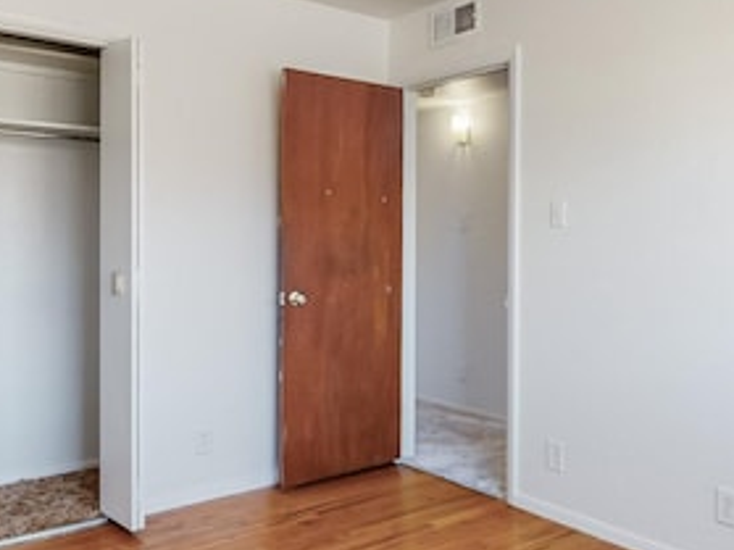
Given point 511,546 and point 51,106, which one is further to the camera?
point 51,106

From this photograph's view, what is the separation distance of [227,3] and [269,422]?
2094 millimetres

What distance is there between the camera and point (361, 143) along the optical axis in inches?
157

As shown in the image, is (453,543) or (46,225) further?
(46,225)

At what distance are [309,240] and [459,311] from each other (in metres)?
2.08

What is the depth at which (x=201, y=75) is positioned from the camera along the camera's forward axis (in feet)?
11.7

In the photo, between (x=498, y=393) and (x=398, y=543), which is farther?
(x=498, y=393)

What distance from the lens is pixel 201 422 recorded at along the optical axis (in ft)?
12.0

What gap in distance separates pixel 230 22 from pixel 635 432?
2593 mm

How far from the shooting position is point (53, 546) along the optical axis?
3066 mm

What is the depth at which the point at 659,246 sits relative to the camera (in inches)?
121

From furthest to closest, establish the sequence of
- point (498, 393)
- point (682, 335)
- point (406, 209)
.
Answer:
point (498, 393), point (406, 209), point (682, 335)

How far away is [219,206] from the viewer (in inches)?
145

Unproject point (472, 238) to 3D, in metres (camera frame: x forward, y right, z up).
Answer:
(5.52, 0.73, 0.27)

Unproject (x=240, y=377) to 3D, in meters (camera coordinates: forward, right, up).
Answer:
(3.80, -0.64, -0.50)

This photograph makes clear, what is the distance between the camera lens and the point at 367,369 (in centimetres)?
408

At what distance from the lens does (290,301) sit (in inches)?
148

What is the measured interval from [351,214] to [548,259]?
3.45ft

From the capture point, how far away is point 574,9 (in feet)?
10.9

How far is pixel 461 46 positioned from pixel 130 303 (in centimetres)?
207

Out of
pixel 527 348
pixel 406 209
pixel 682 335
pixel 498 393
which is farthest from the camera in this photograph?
pixel 498 393

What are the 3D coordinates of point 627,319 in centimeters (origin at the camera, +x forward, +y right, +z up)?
(320, 104, -17)

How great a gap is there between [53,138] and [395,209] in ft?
6.03
